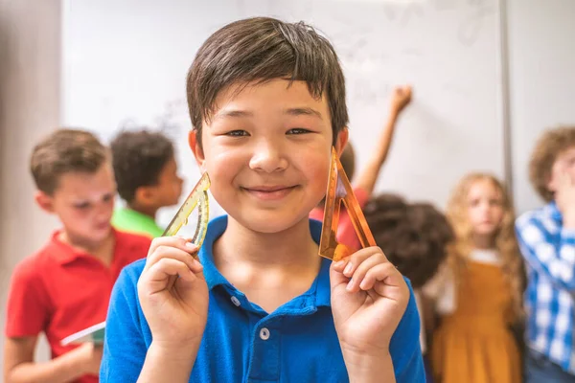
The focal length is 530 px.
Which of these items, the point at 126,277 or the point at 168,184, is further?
the point at 168,184

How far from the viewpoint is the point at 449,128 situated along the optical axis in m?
2.01

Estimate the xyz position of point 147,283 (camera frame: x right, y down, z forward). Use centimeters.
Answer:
(-16, 11, 63)

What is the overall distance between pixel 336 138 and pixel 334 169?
0.41 feet

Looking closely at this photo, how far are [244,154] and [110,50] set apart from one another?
5.13 feet

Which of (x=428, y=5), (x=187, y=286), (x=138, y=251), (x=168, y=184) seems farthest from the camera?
(x=428, y=5)

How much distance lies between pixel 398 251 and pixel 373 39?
2.92 feet

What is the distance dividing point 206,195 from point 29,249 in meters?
1.52

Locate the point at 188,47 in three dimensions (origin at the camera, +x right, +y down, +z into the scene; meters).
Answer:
(-0.38, -0.55, 2.02)

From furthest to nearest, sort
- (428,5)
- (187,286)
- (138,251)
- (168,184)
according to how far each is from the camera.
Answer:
1. (428,5)
2. (168,184)
3. (138,251)
4. (187,286)

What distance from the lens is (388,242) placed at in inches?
60.6

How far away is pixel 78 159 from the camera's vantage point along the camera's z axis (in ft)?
4.20

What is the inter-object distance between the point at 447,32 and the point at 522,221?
75 cm

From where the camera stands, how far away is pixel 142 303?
2.06 feet

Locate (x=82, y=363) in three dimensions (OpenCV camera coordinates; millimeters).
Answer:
(-409, 344, 1066)

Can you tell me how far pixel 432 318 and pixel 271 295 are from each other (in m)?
1.31

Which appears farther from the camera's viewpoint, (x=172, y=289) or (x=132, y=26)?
(x=132, y=26)

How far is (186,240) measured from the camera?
651 mm

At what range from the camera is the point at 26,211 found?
1919mm

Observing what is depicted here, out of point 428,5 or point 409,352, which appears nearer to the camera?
point 409,352

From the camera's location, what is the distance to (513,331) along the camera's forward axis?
192cm

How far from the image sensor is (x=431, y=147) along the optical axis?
2.02 metres

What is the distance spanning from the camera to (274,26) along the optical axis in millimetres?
718
